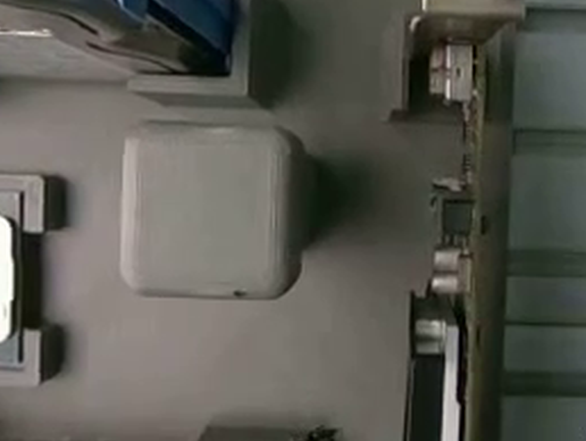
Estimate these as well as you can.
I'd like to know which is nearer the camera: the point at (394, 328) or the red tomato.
I'd need a view that shows the red tomato, and this one doesn't.

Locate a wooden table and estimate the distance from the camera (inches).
There isn't a wooden table in this view.

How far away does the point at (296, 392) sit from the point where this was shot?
About 11.5 inches.

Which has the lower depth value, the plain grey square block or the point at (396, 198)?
The plain grey square block.

